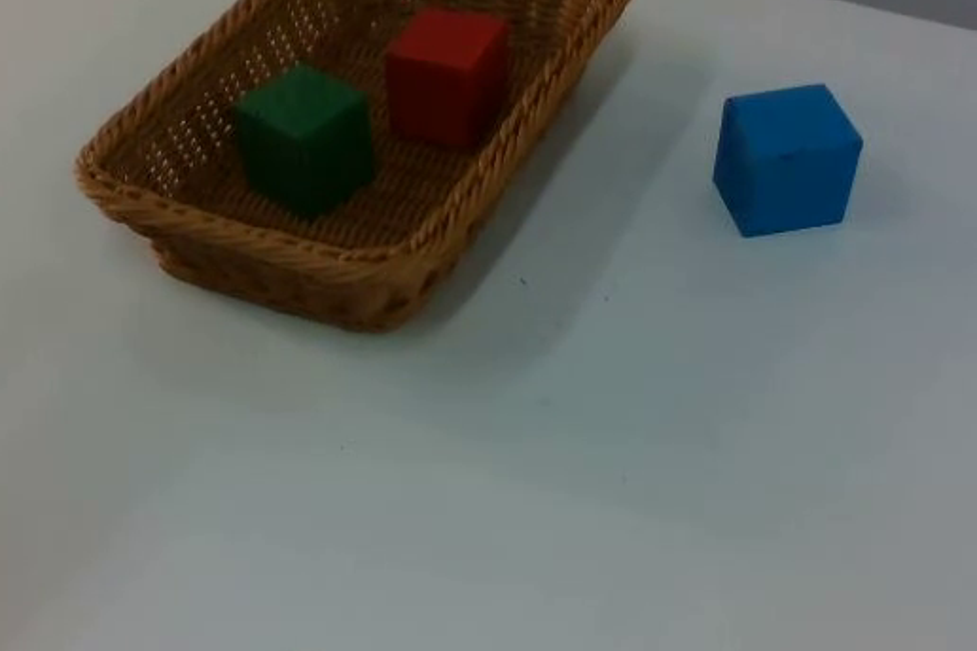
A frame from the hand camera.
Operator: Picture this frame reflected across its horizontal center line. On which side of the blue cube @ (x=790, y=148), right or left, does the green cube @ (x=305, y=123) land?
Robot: left
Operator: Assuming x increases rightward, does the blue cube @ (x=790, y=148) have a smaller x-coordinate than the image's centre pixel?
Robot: no
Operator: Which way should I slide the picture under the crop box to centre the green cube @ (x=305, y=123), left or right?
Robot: right
